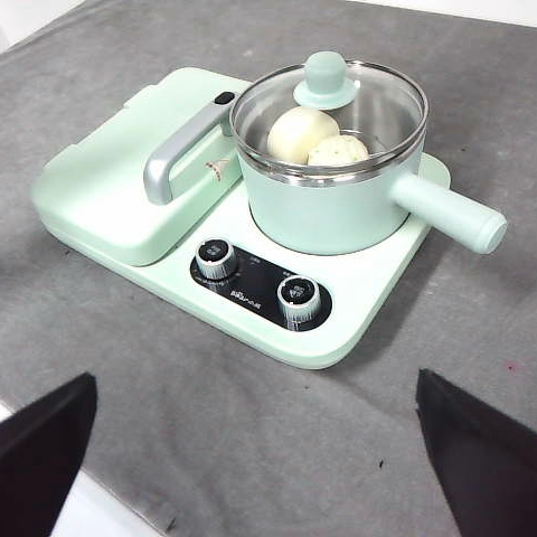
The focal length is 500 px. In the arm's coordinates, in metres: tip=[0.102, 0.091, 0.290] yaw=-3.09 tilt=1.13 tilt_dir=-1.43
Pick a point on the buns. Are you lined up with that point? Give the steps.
Buns: at (318, 139)
Going straight down, the gripper lands: below the picture
Gap right in the picture ≈ 0.026 m
Gap up in the picture ≈ 0.309 m
Picture right, in the arm's axes = (cos(yaw), sin(yaw)) = (cos(-3.09), sin(-3.09)) = (-0.999, -0.052)
Picture up, in the arm's axes = (-sin(yaw), cos(yaw)) = (0.052, -0.999)
Move = gap right × picture right + gap up × picture up = 0.026 × (-0.999, -0.052) + 0.309 × (0.052, -0.999) = (-0.010, -0.310) m
Target = tip + move = (0.102, 0.091) + (-0.010, -0.310) = (0.092, -0.219) m
Distance to move = √((-0.010)² + (-0.310)²) = 0.310 m
Lined up (within 0.02 m)? 0.310 ≥ 0.02, so no
